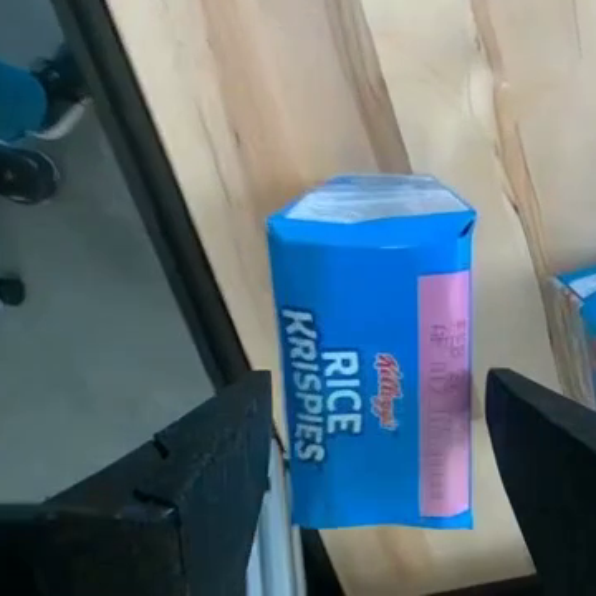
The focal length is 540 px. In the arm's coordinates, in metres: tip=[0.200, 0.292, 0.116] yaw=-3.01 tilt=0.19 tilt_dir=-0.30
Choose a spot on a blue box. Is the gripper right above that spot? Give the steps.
Blue box: pixel (370, 239)
Spot straight below the gripper: (385, 389)
Offset right in the image ≈ -0.004 m
Offset up in the image ≈ 0.031 m
Image right, in the arm's axes = (cos(yaw), sin(yaw)) = (cos(-3.01), sin(-3.01)) = (-0.991, -0.131)
Image up, in the arm's axes = (-sin(yaw), cos(yaw)) = (0.131, -0.991)
Move = offset right × image right + offset up × image up = -0.004 × (-0.991, -0.131) + 0.031 × (0.131, -0.991) = (0.008, -0.030) m
New position = tip + move = (0.200, 0.292) + (0.008, -0.030) = (0.208, 0.262) m
Distance to move = √(0.008² + (-0.030)²) = 0.031 m
Lined up (within 0.02 m)? 0.031 ≥ 0.02, so no
